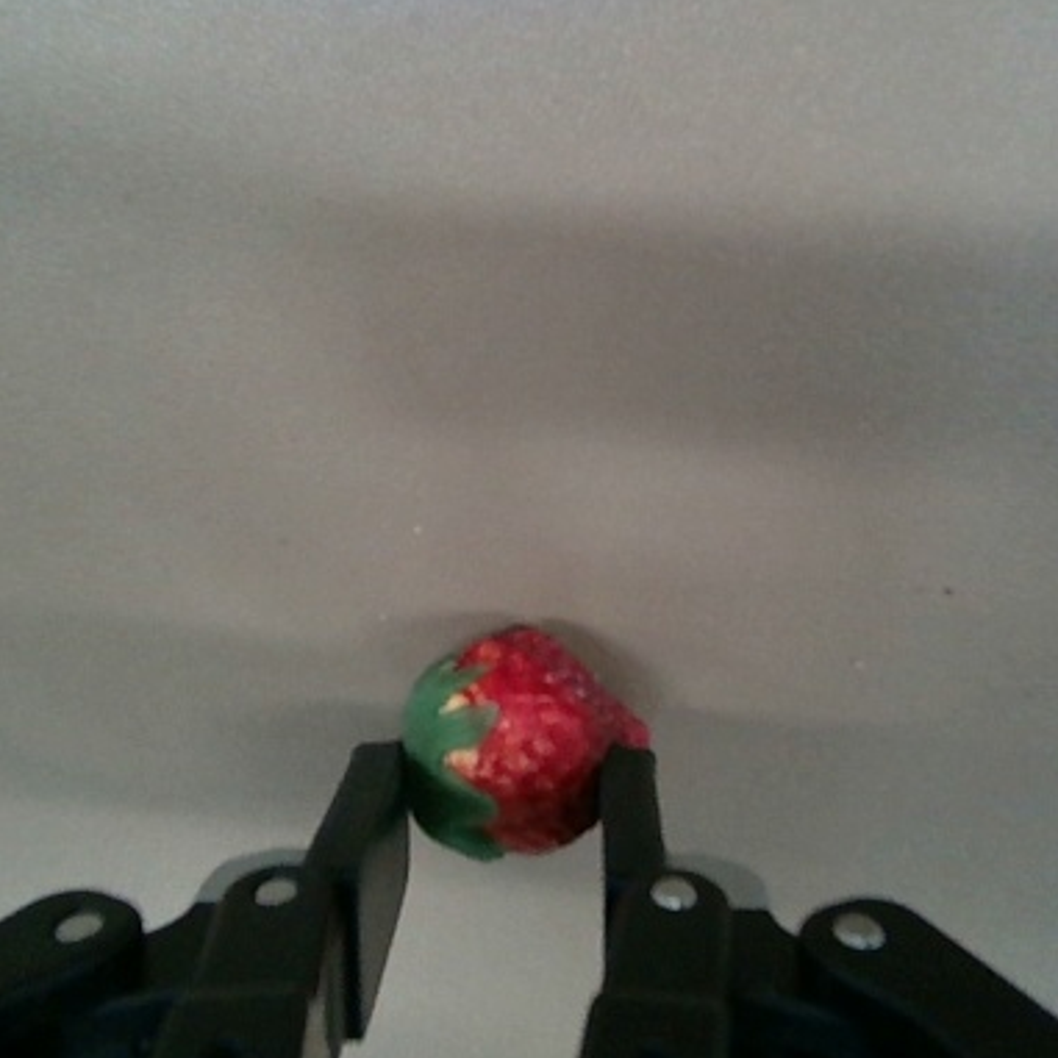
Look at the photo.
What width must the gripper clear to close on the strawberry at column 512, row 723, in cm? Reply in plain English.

The width across the strawberry at column 512, row 723 works out to 3 cm.

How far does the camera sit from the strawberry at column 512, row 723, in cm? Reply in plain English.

In this image, the depth of the strawberry at column 512, row 723 is roughly 15 cm.

